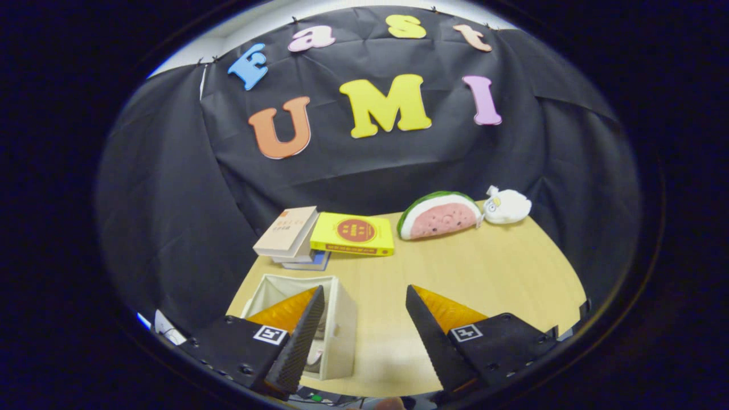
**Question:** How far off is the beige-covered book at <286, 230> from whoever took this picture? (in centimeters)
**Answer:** 61.5 centimeters

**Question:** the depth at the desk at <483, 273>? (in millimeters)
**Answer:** 420 millimeters

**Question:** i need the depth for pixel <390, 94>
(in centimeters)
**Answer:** 64.4 centimeters

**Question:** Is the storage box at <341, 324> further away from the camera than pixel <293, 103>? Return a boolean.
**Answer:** false

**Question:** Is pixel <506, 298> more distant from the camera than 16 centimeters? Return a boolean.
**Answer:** true

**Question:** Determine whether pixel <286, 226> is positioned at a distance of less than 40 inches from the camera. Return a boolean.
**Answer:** true

